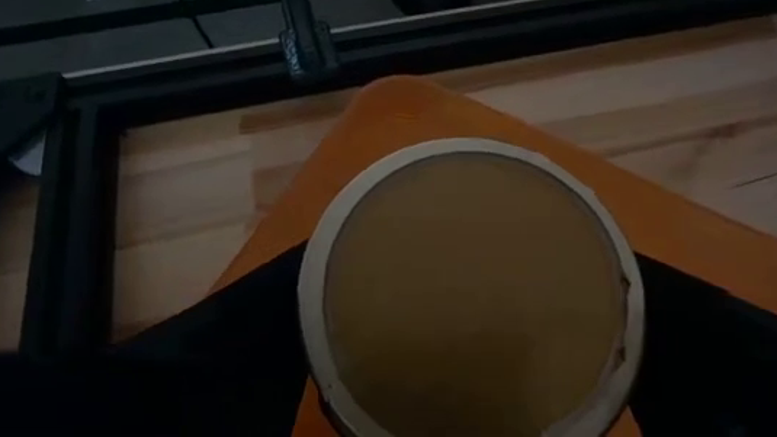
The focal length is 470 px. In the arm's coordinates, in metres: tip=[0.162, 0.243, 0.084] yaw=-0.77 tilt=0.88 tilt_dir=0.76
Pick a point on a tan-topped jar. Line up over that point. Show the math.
Tan-topped jar: pixel (471, 283)
Spot straight below the gripper: (457, 261)
Error right in the image ≈ -0.001 m
Error up in the image ≈ -0.013 m
Image right, in the arm's axes = (cos(yaw), sin(yaw)) = (cos(-0.77), sin(-0.77)) = (0.718, -0.696)
Image up, in the arm's axes = (-sin(yaw), cos(yaw)) = (0.696, 0.718)
Move = error right × image right + error up × image up = -0.001 × (0.718, -0.696) + (-0.013) × (0.696, 0.718) = (-0.010, -0.009) m
Target = tip + move = (0.162, 0.243) + (-0.010, -0.009) = (0.152, 0.234) m
Length of the move = √((-0.010)² + (-0.009)²) = 0.013 m
Lined up already (within 0.02 m)? 0.013 < 0.02, so yes
